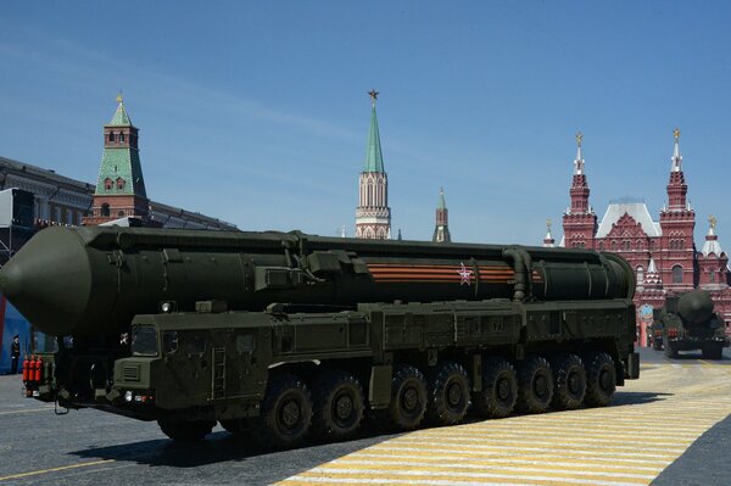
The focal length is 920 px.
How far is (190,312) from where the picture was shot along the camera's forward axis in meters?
13.5

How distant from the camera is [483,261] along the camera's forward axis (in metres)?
19.0

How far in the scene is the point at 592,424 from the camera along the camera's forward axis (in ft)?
55.0

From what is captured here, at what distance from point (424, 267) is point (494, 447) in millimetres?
4544

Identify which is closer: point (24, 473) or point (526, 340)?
point (24, 473)

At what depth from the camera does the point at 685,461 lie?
504 inches

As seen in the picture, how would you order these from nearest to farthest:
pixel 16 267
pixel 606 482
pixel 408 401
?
1. pixel 606 482
2. pixel 16 267
3. pixel 408 401

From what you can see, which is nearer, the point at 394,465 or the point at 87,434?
the point at 394,465

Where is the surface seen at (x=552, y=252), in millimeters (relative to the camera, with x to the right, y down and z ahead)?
(4163, 217, 20531)

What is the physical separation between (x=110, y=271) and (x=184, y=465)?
2.93 metres

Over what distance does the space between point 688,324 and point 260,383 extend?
40.4 meters

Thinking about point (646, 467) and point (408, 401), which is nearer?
point (646, 467)

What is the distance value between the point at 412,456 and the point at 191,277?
4.22 meters

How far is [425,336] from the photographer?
16.5 meters

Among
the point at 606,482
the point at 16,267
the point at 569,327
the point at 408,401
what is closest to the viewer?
the point at 606,482

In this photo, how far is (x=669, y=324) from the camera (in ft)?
163

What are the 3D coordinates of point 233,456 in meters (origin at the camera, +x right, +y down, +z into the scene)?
(-1.93, 3.12, 13.50)

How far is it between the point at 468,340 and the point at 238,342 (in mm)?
5411

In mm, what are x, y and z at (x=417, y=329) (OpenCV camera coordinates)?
(919, 1536, 16375)

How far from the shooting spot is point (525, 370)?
1870 centimetres

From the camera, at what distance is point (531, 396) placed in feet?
61.3

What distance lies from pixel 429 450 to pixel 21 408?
11423 millimetres

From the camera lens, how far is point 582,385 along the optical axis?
19.9 meters
